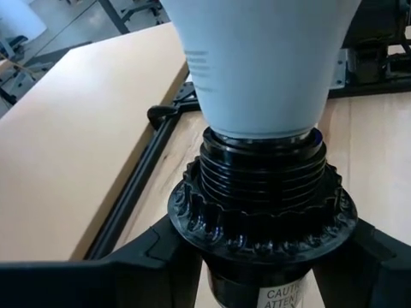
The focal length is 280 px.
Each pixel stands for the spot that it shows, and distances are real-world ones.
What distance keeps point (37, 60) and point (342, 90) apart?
4082mm

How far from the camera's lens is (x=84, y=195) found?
561mm

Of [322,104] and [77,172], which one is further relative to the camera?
[77,172]

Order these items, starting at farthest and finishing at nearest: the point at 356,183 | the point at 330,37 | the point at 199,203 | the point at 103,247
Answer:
the point at 103,247 → the point at 356,183 → the point at 199,203 → the point at 330,37

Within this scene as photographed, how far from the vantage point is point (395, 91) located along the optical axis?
407 millimetres

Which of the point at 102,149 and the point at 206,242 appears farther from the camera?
the point at 102,149

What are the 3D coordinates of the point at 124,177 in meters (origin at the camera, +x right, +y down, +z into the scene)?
(-0.158, 0.047, 0.562)

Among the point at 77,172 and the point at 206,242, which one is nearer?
the point at 206,242

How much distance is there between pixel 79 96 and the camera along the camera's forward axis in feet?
2.95

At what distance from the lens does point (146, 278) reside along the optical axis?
0.05 meters

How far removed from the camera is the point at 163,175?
513mm

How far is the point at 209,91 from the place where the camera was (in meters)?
0.07

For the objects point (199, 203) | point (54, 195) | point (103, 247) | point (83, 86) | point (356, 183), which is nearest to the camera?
point (199, 203)

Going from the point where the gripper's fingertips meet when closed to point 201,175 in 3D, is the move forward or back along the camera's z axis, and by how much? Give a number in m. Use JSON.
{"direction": "back", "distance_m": 0.029}

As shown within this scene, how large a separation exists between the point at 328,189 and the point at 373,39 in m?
0.38

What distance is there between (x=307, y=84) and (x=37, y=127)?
97.6cm

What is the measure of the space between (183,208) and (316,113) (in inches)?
1.74

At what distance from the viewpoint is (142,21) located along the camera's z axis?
3.01 meters

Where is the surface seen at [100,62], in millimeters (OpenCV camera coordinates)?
(-375, -332, 1031)

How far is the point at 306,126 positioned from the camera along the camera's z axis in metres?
0.07

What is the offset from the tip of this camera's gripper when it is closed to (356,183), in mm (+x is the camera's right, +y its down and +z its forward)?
(178, 19, 240)

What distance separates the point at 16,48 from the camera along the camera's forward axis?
354.7 cm

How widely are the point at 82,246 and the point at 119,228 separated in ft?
0.25

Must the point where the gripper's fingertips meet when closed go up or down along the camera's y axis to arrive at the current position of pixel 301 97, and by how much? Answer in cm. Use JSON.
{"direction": "up", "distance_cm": 3.3}

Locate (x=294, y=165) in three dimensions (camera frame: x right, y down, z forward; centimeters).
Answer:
(2.2, 0.3, 6.8)

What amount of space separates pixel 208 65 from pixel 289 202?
0.04 m

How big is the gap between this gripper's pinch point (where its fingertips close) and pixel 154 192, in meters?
0.40
